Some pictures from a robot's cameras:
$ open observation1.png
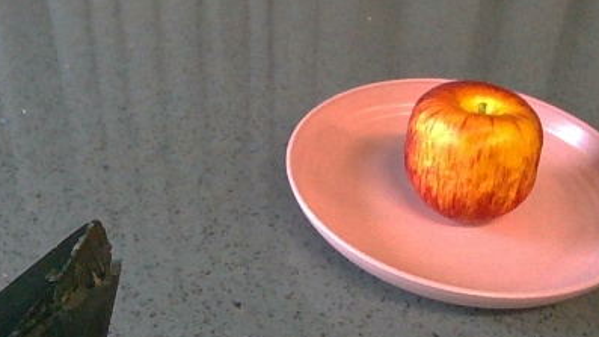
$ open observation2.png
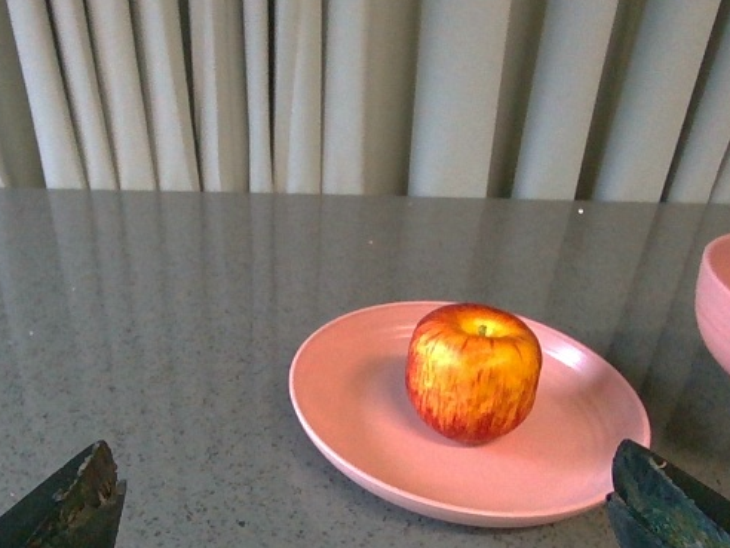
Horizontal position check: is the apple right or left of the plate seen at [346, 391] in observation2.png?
Right

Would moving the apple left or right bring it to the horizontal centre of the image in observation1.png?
Left

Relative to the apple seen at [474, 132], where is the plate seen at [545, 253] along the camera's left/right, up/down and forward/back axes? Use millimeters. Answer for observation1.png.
Right: 41mm; down: 62mm; forward: 14mm

